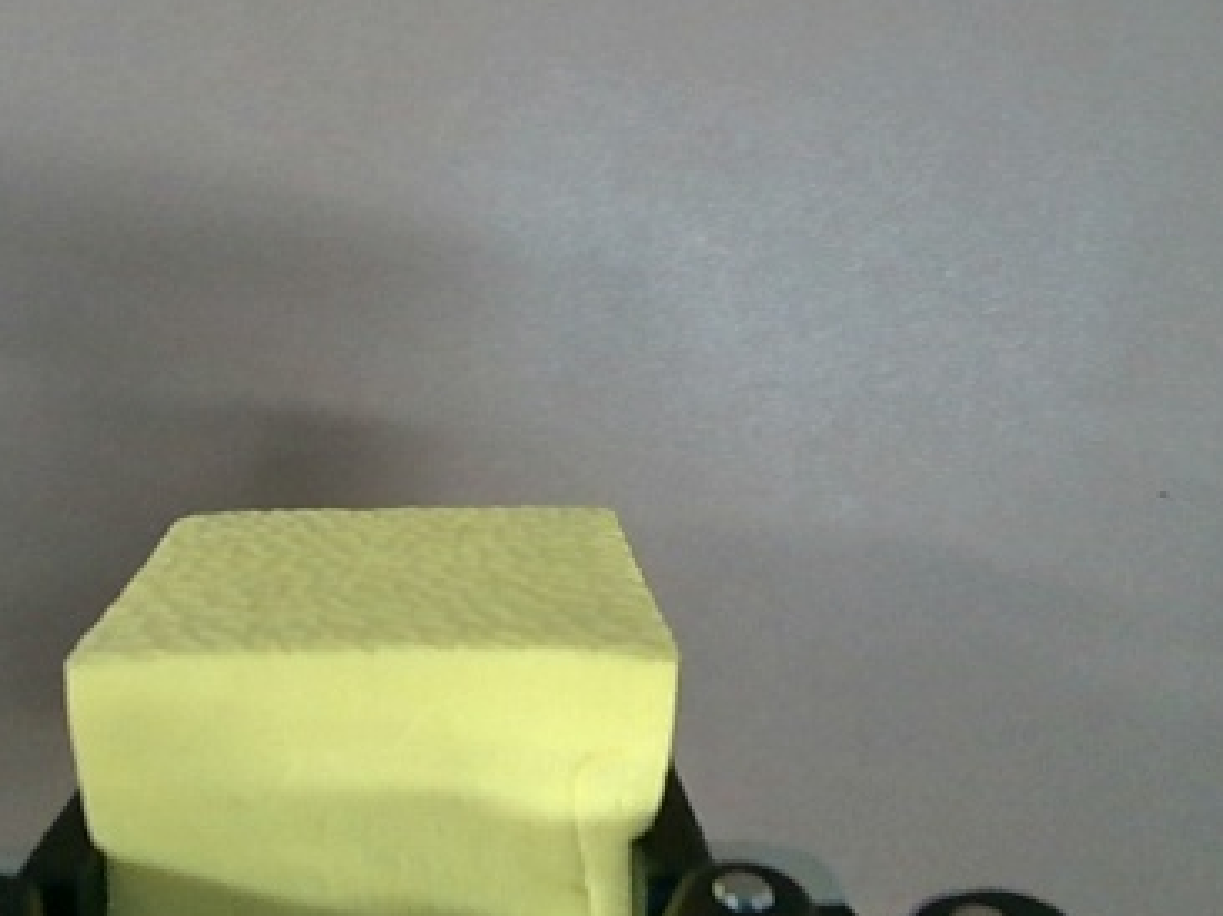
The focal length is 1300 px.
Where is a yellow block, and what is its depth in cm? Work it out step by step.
Location: (375, 740)
Endpoints: (85, 800), (656, 800)
Apparent size = 656 - 85 = 571 px
Real size ~ 5.4 cm
Depth = focal length * real size / apparent size = 1300 * 5.4 / 571 = 12.3 cm
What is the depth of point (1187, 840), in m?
0.28
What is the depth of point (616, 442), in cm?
27.6
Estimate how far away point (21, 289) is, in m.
0.27
